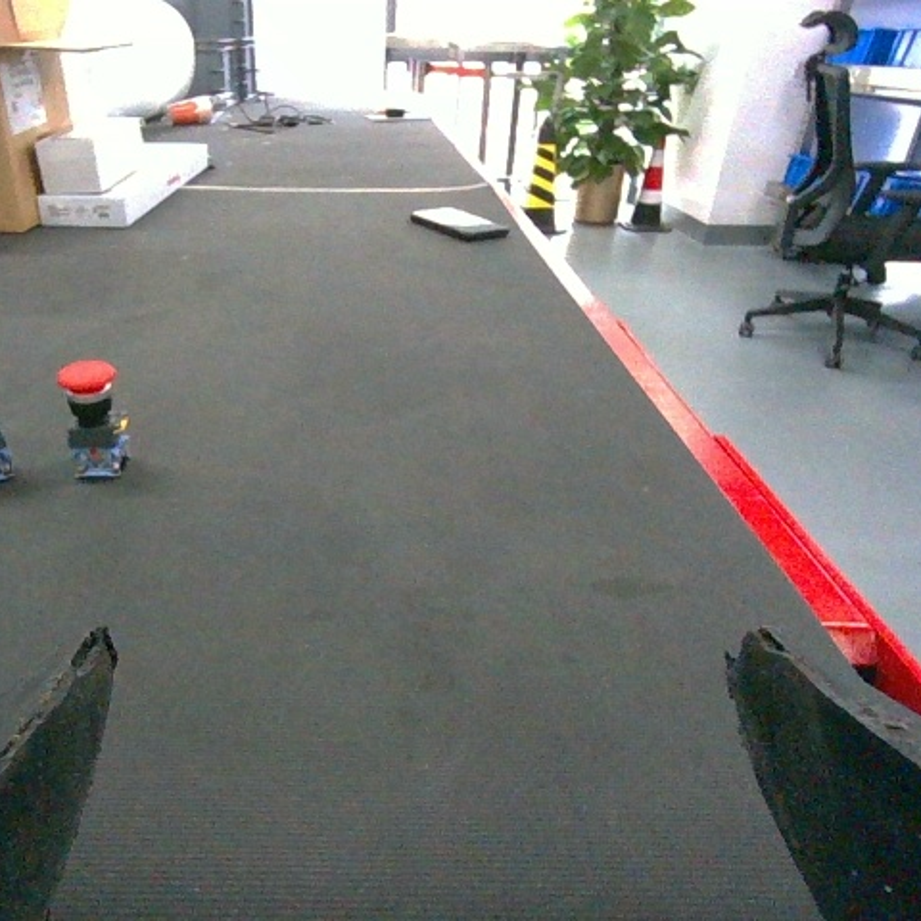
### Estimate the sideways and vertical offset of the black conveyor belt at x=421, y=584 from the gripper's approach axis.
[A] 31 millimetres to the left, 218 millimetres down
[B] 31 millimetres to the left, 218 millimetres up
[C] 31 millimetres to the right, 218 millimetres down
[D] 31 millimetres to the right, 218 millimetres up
[C] 31 millimetres to the right, 218 millimetres down

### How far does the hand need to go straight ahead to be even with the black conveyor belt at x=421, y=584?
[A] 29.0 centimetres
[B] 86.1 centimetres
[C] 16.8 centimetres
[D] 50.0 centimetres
[A] 29.0 centimetres

